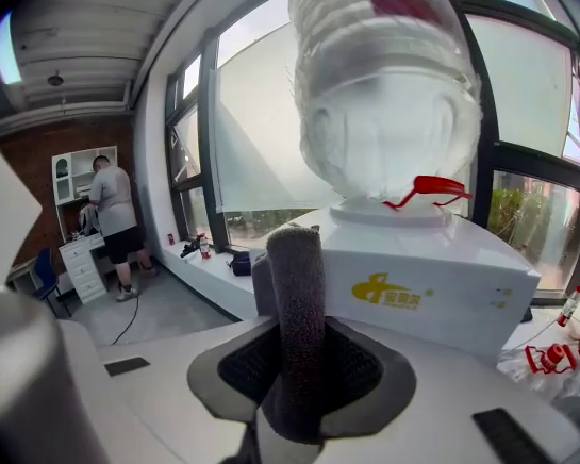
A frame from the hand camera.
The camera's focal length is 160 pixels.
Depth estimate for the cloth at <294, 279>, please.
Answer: around 84 mm
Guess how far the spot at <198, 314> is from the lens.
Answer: around 1171 mm
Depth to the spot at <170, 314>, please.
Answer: around 1176 mm
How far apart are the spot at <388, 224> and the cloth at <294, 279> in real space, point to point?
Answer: around 135 mm
